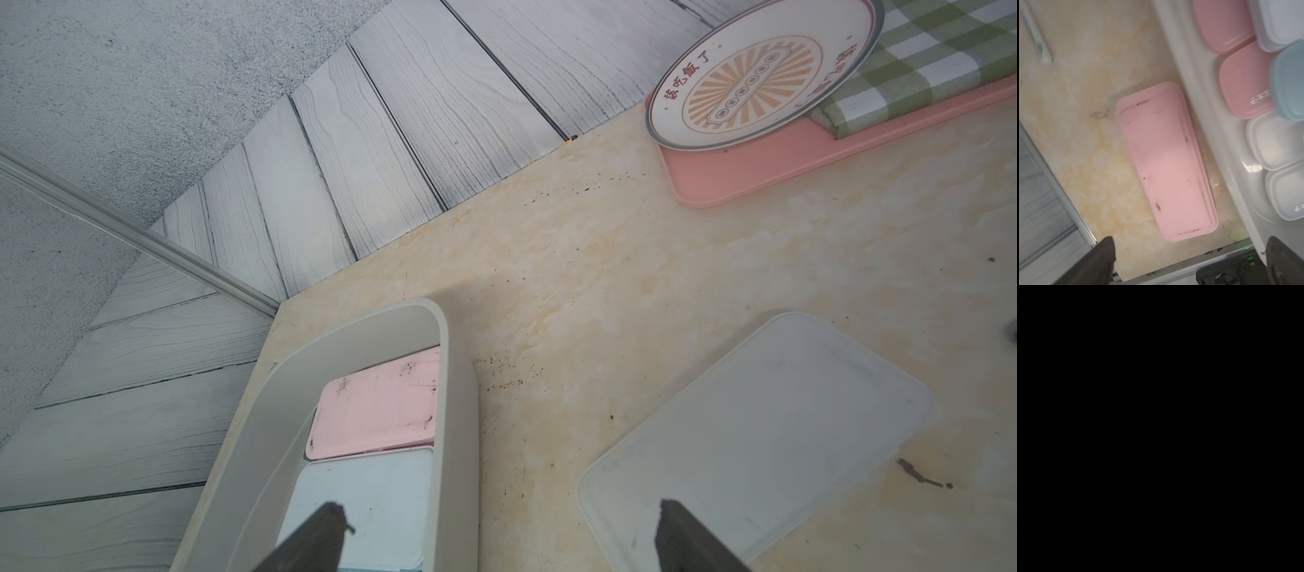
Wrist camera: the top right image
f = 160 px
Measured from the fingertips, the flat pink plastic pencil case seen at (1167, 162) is 123 millimetres away.
